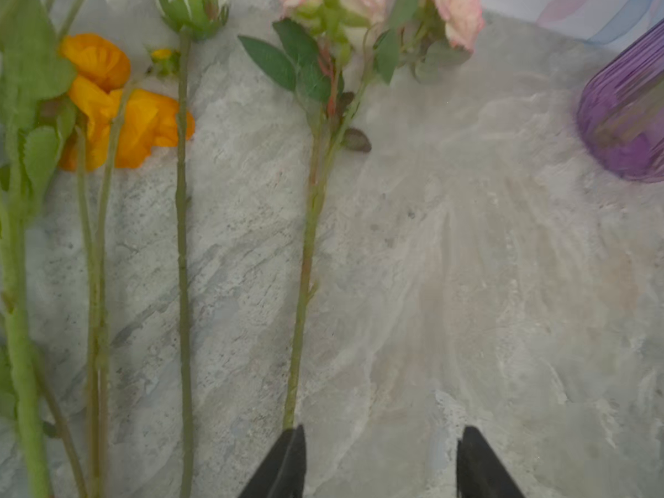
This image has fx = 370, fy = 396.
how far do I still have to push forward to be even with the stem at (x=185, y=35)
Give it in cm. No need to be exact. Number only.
21
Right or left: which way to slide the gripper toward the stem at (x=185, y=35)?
left
